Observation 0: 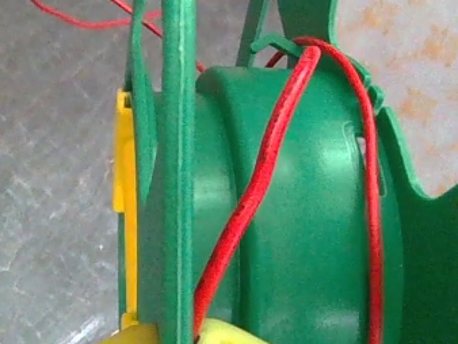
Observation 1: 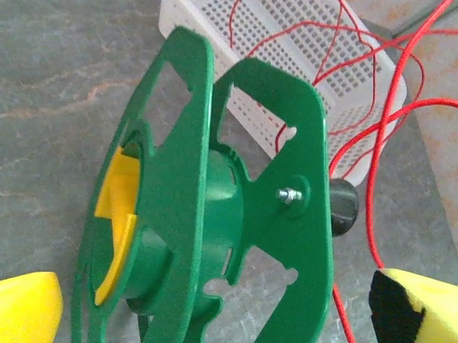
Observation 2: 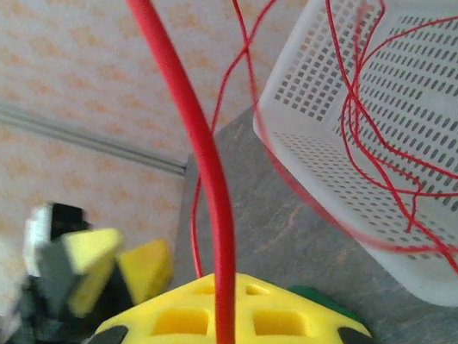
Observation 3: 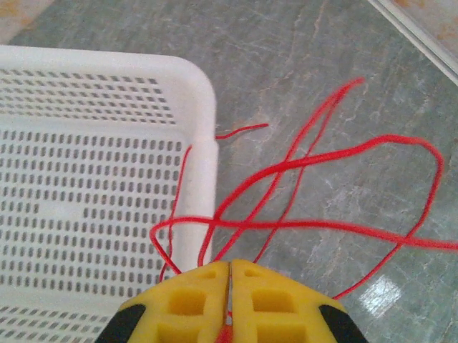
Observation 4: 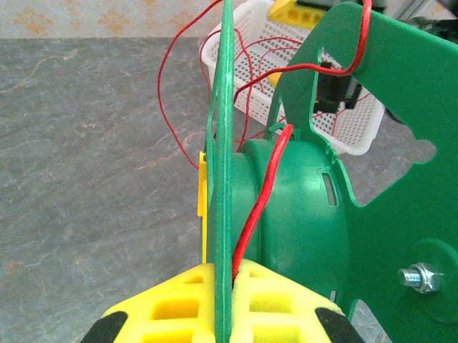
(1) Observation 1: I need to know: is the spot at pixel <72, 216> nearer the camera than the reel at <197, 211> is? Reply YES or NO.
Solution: NO
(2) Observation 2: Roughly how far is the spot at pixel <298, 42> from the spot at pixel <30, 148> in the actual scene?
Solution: approx. 71.7cm
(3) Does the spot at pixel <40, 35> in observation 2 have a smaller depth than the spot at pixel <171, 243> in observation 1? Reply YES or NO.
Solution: NO
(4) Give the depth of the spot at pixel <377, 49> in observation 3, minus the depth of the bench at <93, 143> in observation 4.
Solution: -17.5cm
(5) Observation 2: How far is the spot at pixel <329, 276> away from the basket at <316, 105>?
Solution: approx. 22.9cm
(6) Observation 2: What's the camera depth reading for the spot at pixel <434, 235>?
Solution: approx. 28.0cm
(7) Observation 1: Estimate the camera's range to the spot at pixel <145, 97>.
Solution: approx. 25.5cm
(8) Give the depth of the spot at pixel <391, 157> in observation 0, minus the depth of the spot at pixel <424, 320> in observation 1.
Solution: 6.1cm
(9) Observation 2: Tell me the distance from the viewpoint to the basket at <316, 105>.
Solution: approx. 47.2cm
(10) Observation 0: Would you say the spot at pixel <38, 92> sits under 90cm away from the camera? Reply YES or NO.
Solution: YES
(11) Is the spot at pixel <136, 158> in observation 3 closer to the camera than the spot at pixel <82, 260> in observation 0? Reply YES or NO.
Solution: YES
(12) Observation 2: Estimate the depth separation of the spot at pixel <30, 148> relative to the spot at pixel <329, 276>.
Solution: approx. 42.0cm
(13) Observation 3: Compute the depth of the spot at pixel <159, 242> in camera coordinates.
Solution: approx. 29.6cm
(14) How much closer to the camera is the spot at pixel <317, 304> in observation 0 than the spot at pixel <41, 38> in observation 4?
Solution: 43.3cm
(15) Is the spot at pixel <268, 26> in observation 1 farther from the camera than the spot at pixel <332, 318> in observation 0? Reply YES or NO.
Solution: YES
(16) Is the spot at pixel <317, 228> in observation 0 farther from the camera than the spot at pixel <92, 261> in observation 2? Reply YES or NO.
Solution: NO
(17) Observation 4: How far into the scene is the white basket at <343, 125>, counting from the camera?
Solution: approx. 59.7cm
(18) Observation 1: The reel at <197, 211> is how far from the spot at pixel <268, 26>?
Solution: approx. 51.8cm
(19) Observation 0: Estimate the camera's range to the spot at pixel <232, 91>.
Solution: approx. 12.9cm
